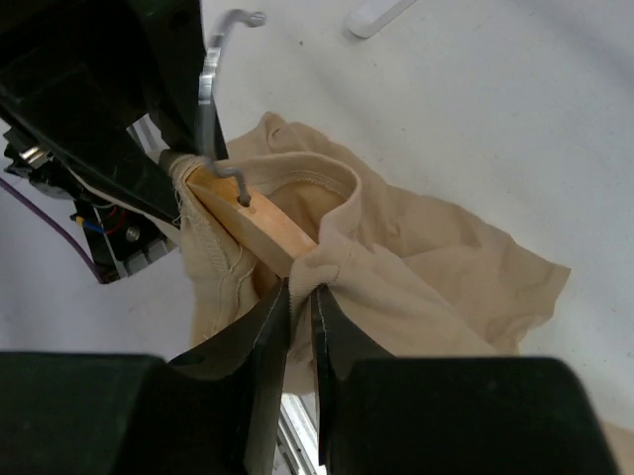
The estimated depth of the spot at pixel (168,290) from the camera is 46.0 cm.
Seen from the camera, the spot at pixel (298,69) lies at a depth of 49.3 cm.
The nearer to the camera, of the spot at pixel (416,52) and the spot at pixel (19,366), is the spot at pixel (19,366).
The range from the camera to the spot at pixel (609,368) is 34.1 cm.
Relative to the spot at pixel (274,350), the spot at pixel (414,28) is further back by 36.4 cm.
